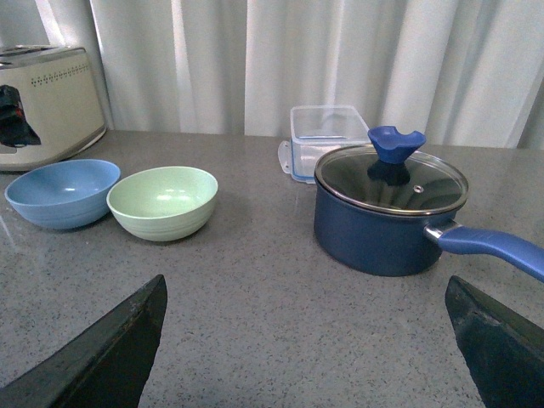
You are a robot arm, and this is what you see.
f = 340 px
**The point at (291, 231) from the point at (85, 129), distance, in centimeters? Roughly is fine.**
52 cm.

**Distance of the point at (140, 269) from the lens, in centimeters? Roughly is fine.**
38 cm.

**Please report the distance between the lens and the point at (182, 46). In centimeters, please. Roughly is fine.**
67 cm.

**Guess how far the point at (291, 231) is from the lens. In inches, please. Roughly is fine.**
18 in.

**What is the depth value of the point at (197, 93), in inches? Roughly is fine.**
29 in.

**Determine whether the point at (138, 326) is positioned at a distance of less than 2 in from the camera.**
No.

